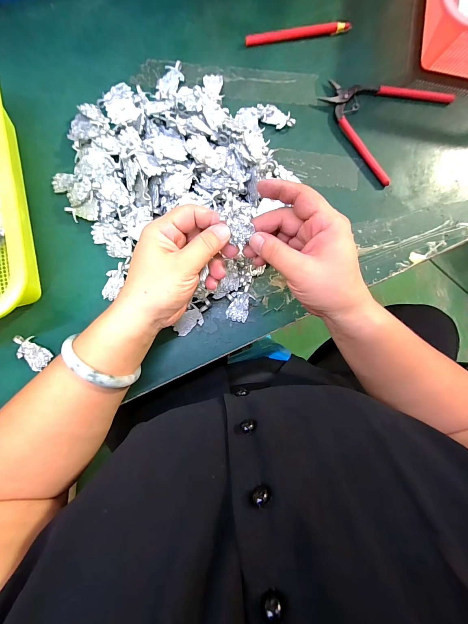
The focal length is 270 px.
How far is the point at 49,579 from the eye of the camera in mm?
133

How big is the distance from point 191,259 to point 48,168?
24.3cm

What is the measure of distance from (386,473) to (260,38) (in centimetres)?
48.4

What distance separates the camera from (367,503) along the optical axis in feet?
0.474

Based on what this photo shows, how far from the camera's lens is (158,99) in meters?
0.299

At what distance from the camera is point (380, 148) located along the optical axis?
33.9 cm

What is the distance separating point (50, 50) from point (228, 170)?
285 millimetres

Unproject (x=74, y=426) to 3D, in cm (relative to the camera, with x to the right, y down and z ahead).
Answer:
(-13.0, 9.3, 21.8)

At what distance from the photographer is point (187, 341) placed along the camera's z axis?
0.969ft

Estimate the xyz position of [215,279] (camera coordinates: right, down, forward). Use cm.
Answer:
(-1.7, -2.9, 24.4)

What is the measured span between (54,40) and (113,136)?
7.23 inches

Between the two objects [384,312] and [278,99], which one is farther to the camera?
[278,99]

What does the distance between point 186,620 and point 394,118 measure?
50.0 centimetres

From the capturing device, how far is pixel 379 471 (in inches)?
6.23

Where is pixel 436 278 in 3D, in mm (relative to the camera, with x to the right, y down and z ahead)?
(827, -137, 1098)

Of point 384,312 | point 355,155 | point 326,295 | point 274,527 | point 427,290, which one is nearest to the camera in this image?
point 274,527

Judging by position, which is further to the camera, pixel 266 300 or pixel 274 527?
pixel 266 300

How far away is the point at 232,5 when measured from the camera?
35.2cm

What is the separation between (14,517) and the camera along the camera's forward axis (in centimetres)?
19.4

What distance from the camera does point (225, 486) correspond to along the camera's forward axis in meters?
0.157

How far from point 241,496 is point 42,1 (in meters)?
0.588

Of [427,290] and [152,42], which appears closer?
[152,42]

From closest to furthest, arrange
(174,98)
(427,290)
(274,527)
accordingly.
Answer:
(274,527)
(174,98)
(427,290)
